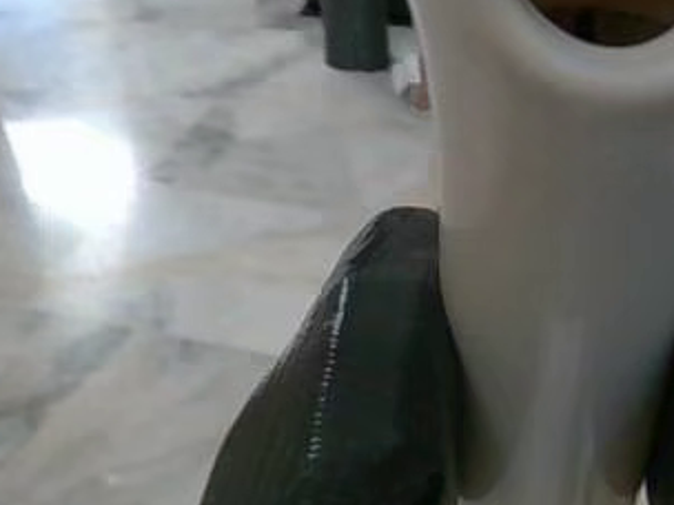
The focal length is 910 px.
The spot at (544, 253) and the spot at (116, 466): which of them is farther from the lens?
The spot at (116, 466)
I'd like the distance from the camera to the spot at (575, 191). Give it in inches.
Roughly 2.4 in
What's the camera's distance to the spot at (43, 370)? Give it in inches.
Roughly 49.0 in
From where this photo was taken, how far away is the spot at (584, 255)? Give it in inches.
Roughly 2.5 in
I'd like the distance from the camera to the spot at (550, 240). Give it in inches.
Roughly 2.5 in
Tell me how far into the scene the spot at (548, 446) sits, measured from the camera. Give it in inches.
Roughly 3.1 in
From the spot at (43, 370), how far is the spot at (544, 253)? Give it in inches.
Roughly 49.2 in
